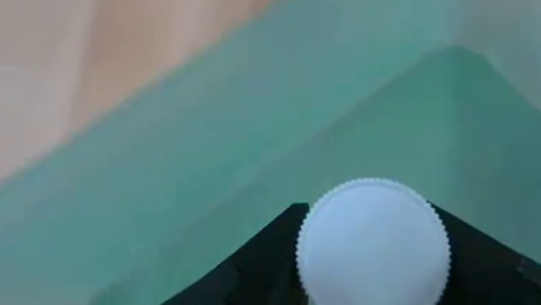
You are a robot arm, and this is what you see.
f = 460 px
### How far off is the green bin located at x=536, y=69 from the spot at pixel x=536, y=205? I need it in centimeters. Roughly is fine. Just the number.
5

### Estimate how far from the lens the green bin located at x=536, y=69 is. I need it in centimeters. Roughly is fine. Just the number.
15

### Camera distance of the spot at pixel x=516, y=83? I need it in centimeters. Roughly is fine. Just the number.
15

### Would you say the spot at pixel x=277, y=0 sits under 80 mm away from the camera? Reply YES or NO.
NO.

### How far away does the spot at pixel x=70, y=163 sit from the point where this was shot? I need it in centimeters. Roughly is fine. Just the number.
17

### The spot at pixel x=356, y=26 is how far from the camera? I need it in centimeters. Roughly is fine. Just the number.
17

